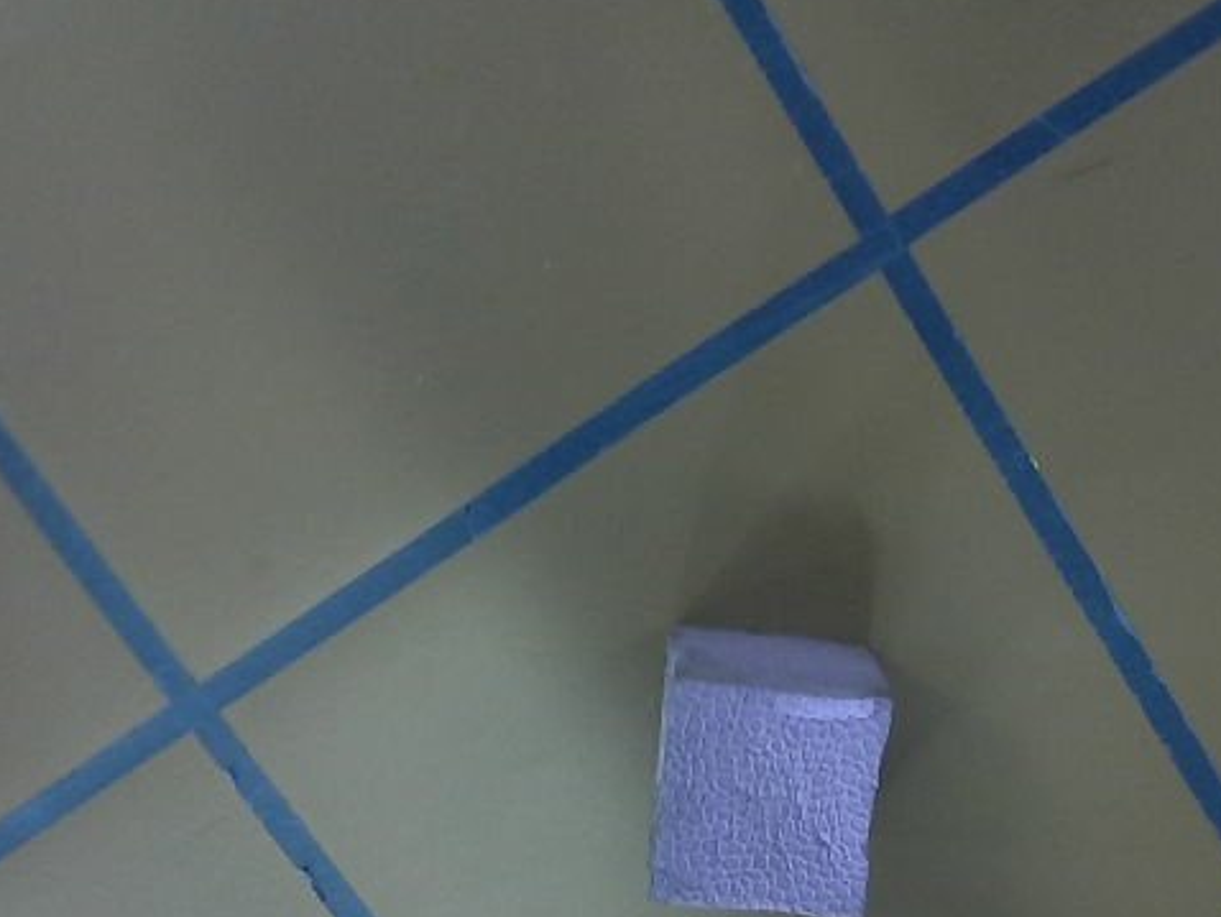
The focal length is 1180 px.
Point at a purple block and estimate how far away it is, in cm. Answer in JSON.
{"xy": [775, 721], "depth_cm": 28.8}
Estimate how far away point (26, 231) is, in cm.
32.3
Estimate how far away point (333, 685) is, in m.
0.347
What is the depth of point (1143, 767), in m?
0.362
